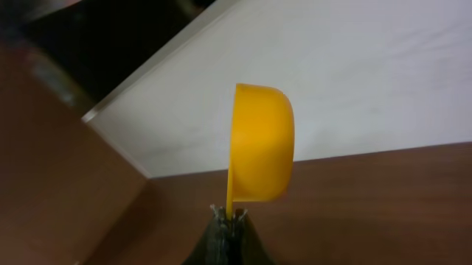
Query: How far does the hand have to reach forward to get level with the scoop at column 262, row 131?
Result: 0.6 in
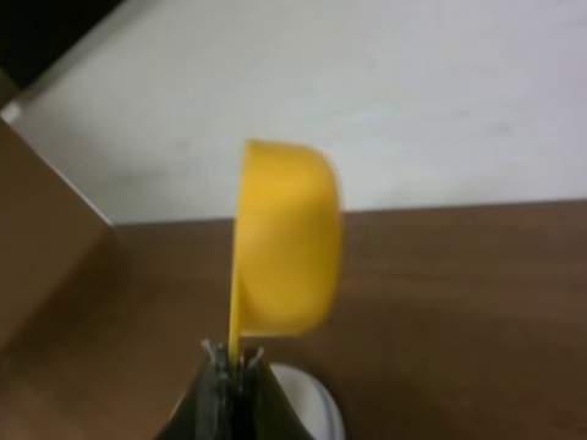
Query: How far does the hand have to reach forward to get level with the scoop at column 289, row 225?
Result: 0.6 in
